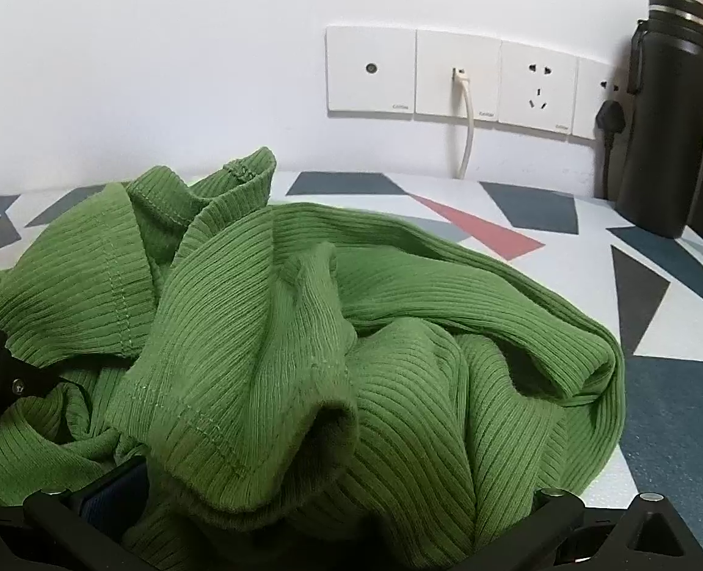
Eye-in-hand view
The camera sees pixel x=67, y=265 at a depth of 12.6 cm.
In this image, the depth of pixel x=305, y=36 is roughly 41.3 cm.
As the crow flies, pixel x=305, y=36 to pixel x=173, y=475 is 44.3 cm.
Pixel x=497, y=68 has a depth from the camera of 42.3 cm.
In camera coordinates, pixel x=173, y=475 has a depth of 7.7 cm.
